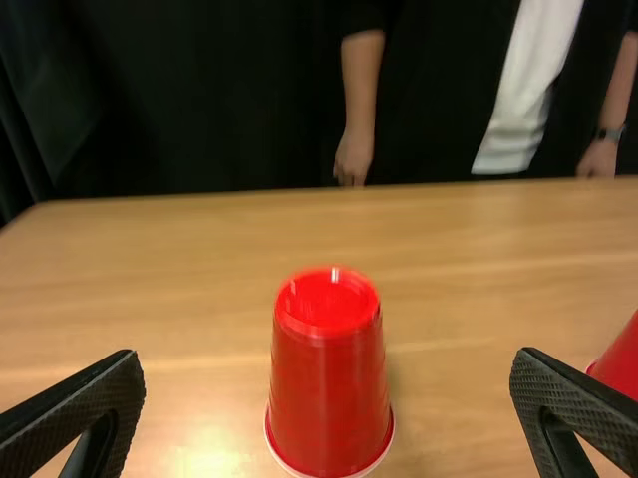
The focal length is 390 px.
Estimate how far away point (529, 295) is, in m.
0.410
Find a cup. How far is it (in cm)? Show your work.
Position in the image: (329, 425)
Edges: (271, 372), (385, 372)
Size in pixels = 385 − 271 = 114 px
Physical size ≈ 6.9 cm
Depth = focal length × physical size / size in pixels = 390 × 6.9 / 114 = 23.6 cm
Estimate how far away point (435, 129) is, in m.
0.676
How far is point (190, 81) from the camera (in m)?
0.636
